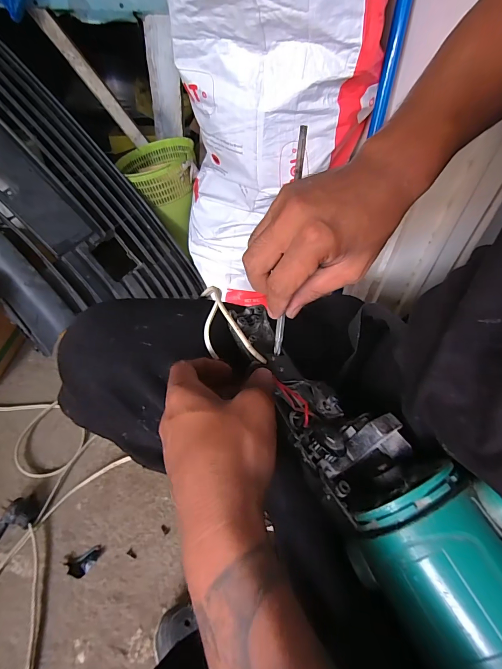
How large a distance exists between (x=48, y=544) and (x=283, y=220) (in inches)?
24.71

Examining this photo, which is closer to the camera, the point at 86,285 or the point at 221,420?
the point at 221,420

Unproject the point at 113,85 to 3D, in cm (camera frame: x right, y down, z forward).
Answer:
(-48.9, -88.7, 104.2)

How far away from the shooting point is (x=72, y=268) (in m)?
0.647

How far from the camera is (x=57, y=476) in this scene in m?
0.605

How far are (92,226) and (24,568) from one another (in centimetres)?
60.2

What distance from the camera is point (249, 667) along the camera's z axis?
0.135 m

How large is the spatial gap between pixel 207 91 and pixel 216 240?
307mm

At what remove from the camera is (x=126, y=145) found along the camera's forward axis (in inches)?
40.70

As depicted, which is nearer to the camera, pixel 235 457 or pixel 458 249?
pixel 235 457

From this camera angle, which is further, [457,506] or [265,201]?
[265,201]

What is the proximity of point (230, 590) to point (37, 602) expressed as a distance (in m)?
0.548

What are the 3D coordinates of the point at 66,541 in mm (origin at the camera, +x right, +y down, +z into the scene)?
(-299, 325, 554)

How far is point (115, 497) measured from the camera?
23.59 inches

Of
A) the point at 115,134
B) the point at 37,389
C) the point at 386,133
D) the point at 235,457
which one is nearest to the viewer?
the point at 235,457

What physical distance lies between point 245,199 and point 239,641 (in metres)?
0.634

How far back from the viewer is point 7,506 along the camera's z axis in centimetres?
55.3

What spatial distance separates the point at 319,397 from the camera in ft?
0.900

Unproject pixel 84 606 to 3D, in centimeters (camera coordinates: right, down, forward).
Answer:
(-24.2, 38.3, 50.9)

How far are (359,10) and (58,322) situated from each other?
69.1 cm

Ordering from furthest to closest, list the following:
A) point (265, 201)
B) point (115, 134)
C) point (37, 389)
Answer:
point (115, 134) > point (37, 389) > point (265, 201)

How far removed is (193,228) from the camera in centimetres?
76.7

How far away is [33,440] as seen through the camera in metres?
0.640
